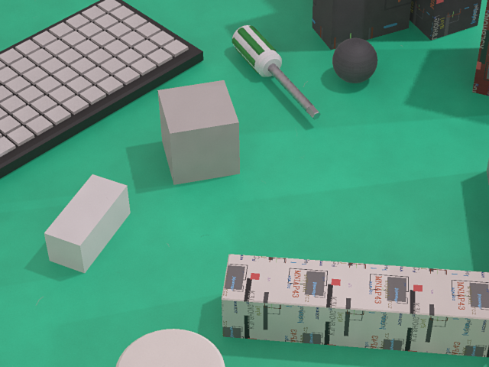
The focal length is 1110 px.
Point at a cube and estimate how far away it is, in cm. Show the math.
Position in the image: (199, 131)
Endpoints: (193, 85), (207, 178)
Span in pixels = √((207 − 193)² + (178 − 85)²) = 94 px
Actual span ≈ 7.6 cm
Distance from the camera = focal length × actual span ÷ span in pixels = 1110 × 7.6 ÷ 94 = 89.7 cm
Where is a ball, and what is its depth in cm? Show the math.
Position in the image: (354, 60)
Endpoints: (332, 60), (377, 60)
Span in pixels = 377 − 332 = 45 px
Actual span ≈ 3.9 cm
Distance from the camera = focal length × actual span ÷ span in pixels = 1110 × 3.9 ÷ 45 = 96.2 cm
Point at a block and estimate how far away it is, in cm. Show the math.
Position in the image: (87, 223)
Endpoints: (57, 263), (117, 183)
Span in pixels = √((117 − 57)² + (263 − 183)²) = 100 px
Actual span ≈ 7.7 cm
Distance from the camera = focal length × actual span ÷ span in pixels = 1110 × 7.7 ÷ 100 = 85.5 cm
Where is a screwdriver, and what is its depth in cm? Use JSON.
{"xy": [267, 63], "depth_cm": 98.3}
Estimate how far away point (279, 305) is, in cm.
75.6
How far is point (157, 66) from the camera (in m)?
0.991
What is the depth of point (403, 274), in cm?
77.2
